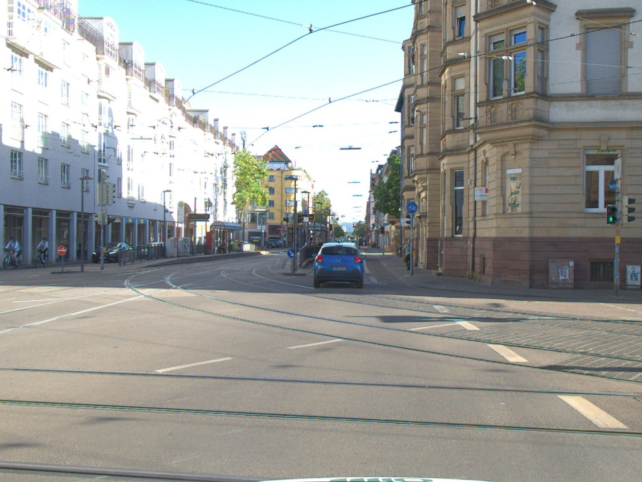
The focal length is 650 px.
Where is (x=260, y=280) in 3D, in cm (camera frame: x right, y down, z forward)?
(-235, 145, 2530)

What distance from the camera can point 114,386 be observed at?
7.92m

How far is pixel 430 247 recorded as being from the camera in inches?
1469

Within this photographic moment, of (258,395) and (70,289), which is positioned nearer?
(258,395)

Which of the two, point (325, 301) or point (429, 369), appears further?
point (325, 301)

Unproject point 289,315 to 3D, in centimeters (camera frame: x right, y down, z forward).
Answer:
(-70, 157, 1447)

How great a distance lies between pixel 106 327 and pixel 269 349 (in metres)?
4.09

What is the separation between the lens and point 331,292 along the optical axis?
2013 cm

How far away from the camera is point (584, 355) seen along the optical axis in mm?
9597

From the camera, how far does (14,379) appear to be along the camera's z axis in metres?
8.32

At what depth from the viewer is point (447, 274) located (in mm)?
29181

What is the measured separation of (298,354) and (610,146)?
16686 mm

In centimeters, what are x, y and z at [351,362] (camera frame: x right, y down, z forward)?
(43, 163, 915)

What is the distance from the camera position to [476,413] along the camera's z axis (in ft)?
21.4

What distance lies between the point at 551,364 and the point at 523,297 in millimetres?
11245

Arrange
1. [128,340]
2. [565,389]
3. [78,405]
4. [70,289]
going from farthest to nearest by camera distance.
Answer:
[70,289]
[128,340]
[565,389]
[78,405]

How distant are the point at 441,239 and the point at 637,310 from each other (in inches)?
615

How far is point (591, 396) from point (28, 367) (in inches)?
287

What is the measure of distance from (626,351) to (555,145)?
1377 cm

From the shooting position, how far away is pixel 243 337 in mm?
11459

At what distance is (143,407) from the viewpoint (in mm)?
6951

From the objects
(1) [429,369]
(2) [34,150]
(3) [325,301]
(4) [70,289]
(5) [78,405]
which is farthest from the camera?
(2) [34,150]

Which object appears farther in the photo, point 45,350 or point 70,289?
point 70,289
